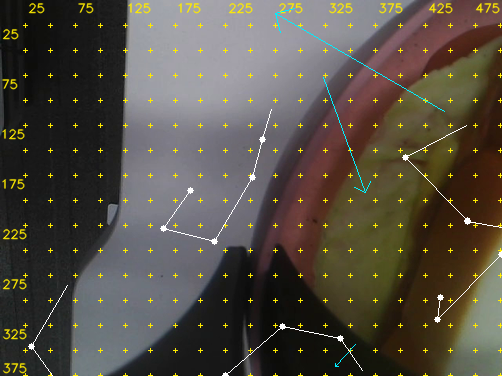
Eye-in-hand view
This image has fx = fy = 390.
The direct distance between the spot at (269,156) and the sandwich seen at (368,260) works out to 13.3 cm.
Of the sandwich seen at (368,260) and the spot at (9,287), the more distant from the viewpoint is the spot at (9,287).
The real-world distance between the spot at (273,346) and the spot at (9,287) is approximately 112.7 cm.
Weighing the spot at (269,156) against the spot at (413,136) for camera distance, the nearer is the spot at (413,136).
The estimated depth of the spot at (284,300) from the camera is 8.5 cm.
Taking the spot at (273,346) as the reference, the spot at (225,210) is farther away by 17.4 cm.
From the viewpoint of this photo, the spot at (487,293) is 11.7 cm away.
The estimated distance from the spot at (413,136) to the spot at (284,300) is 6.8 cm.
